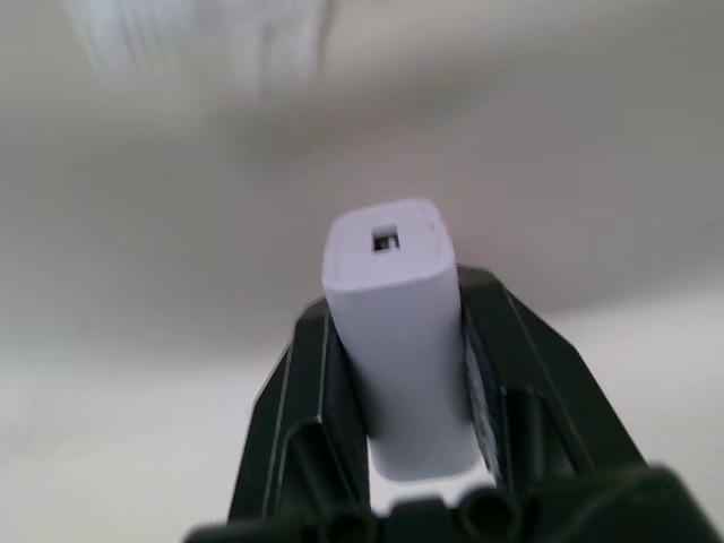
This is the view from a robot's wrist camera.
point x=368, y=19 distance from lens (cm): 8
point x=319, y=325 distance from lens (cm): 8
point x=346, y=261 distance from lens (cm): 7
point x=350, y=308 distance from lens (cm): 7
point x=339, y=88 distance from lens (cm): 9
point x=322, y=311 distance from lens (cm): 8
